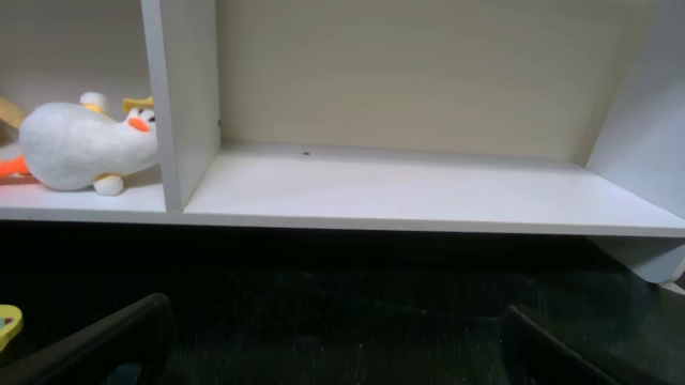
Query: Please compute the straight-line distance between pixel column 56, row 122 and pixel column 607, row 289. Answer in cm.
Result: 58.6 cm or so.
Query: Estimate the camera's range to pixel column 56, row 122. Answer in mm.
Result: Around 283 mm.
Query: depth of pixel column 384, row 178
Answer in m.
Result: I'd say 0.410 m.
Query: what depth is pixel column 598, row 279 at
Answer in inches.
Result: Maybe 16.7 in.
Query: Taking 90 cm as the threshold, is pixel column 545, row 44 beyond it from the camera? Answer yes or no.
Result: No
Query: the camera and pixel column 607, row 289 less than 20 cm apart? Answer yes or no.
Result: No
